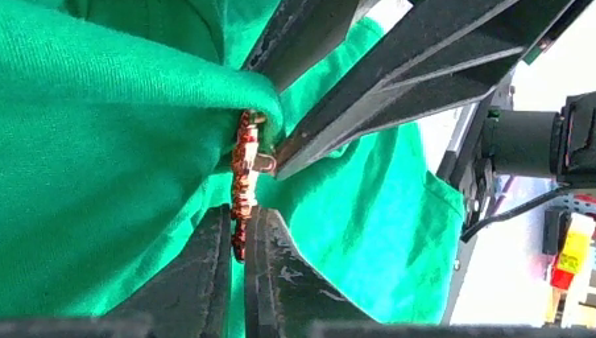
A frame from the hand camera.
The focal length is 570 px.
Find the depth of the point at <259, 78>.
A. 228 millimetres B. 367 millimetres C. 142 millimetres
C.
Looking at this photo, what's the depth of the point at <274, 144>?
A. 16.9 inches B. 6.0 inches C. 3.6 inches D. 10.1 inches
B.
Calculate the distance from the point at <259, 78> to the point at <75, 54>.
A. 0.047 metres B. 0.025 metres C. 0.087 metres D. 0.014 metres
A.
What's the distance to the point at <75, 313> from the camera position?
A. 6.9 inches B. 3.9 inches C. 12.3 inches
A.
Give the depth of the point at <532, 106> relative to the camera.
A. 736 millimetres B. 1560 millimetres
A.
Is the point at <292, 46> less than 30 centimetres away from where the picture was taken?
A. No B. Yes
B.
